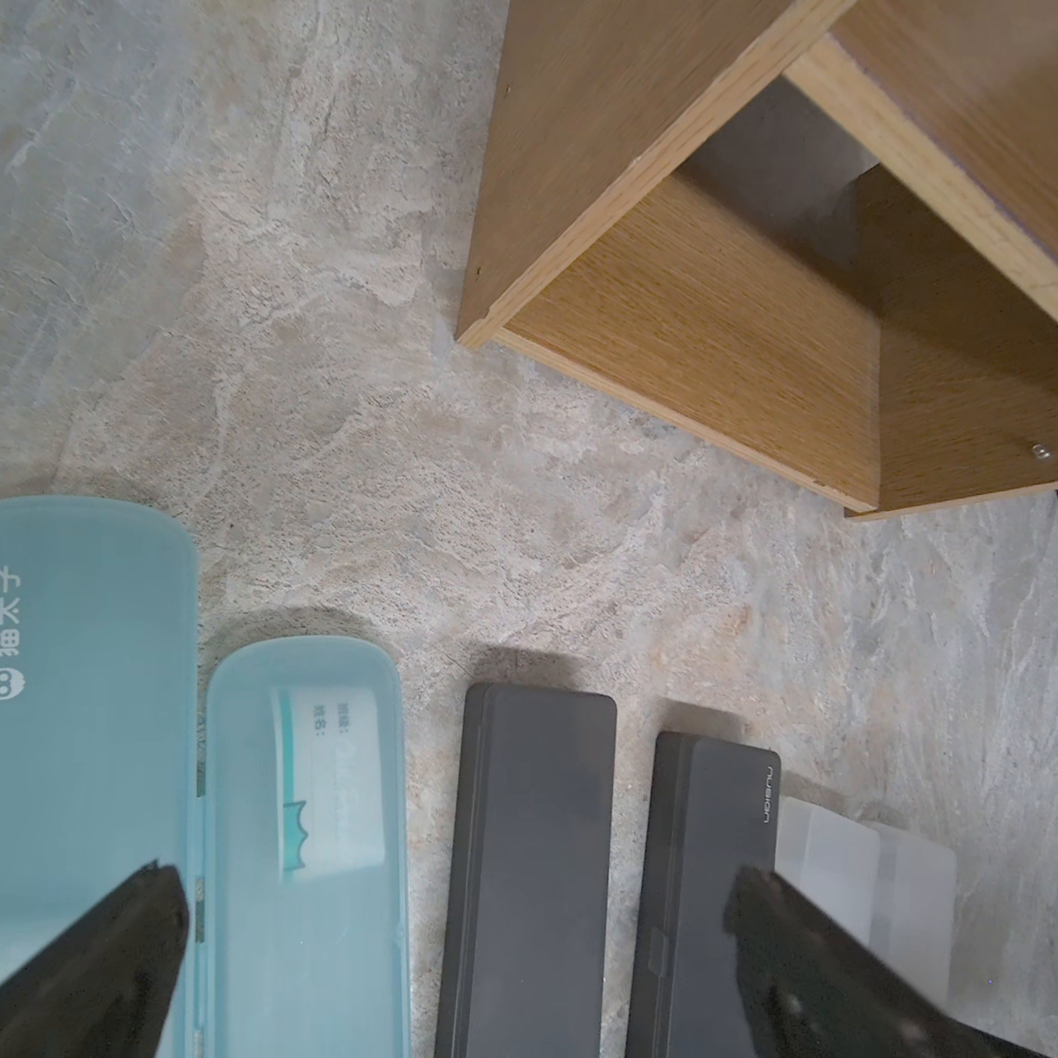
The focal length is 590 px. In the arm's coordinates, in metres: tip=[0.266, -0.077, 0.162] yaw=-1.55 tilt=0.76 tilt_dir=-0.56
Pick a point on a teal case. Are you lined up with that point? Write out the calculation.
Teal case: pixel (62, 795)
Where the gripper would land, going straight down: (285, 752)
Error right in the picture ≈ -0.067 m
Error up in the picture ≈ -0.007 m
Picture right, in the arm's axes = (cos(yaw), sin(yaw)) = (cos(-1.55), sin(-1.55)) = (0.021, -1.000)
Picture up, in the arm's axes = (-sin(yaw), cos(yaw)) = (1.000, 0.021)
Move = error right · picture right + error up · picture up = -0.067 · (0.021, -1.000) + (-0.007) · (1.000, 0.021) = (-0.008, 0.067) m
Target = tip + move = (0.266, -0.077) + (-0.008, 0.067) = (0.258, -0.010) m
Distance to move = √((-0.008)² + 0.067²) = 0.067 m
Lined up (within 0.02 m)? 0.067 ≥ 0.02, so no
